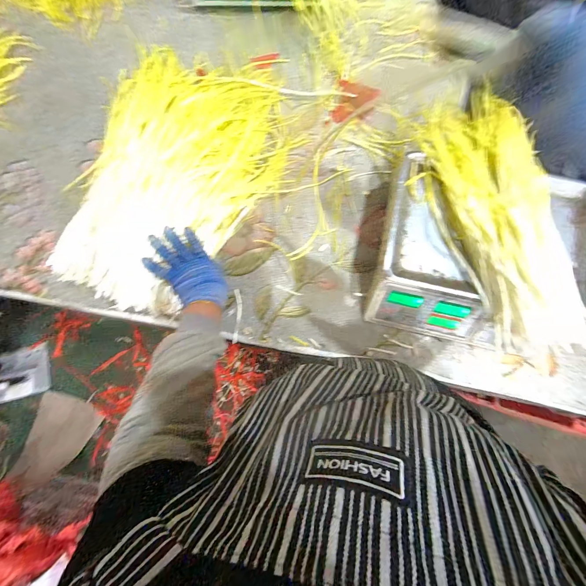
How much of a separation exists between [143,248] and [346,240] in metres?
0.390

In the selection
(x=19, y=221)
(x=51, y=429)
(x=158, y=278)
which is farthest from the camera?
(x=51, y=429)

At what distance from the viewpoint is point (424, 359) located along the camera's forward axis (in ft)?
1.721

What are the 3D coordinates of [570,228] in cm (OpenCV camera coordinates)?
(49.2, -11.4, 47.3)

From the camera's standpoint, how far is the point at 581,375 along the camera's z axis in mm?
507

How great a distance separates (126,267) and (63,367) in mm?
1384

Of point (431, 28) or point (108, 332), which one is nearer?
point (431, 28)

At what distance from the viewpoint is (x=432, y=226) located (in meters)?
0.482

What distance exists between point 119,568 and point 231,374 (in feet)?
4.062

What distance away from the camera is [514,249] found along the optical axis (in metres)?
0.426

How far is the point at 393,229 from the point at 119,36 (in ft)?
2.468

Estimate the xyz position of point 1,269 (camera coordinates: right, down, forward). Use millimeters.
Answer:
(-612, -50, 562)

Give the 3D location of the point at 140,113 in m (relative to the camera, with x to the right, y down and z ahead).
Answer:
(-0.301, -0.354, 0.528)

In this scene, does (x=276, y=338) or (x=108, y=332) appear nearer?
(x=276, y=338)

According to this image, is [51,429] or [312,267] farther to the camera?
[51,429]

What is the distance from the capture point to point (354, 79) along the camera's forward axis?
59.1 centimetres

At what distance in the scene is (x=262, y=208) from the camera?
1.878ft

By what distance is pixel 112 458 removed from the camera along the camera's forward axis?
0.307 m

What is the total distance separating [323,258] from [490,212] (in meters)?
0.292

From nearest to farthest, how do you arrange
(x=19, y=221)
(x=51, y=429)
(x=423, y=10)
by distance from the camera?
1. (x=19, y=221)
2. (x=423, y=10)
3. (x=51, y=429)

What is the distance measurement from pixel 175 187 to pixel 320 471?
505mm

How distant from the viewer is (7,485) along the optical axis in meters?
1.077

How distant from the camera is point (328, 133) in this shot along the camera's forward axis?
0.588 metres
